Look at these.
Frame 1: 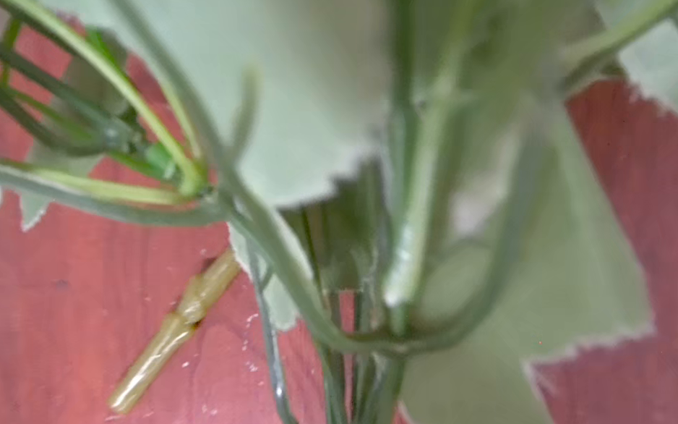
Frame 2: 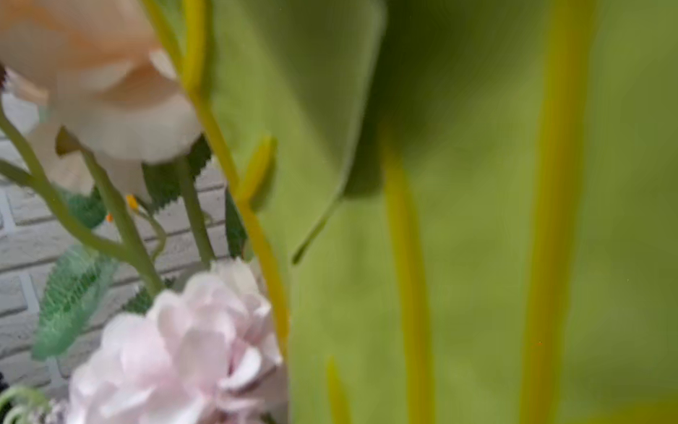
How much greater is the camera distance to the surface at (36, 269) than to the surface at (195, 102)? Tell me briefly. The front-to-back separation from the surface at (195, 102) back to the surface at (36, 269) is 516 mm.
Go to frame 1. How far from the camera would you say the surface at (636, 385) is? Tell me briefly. The camera is separated from the surface at (636, 385) by 120 mm.
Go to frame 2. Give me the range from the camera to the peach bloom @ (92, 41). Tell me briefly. Seen from the camera, the peach bloom @ (92, 41) lies at a depth of 109 mm.
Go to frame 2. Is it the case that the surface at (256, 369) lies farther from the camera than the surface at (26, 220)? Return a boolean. False
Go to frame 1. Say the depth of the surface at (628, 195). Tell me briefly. From the lens, the surface at (628, 195) is about 126 mm away.
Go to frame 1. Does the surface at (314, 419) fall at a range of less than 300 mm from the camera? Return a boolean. True
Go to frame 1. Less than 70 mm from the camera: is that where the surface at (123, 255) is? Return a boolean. False
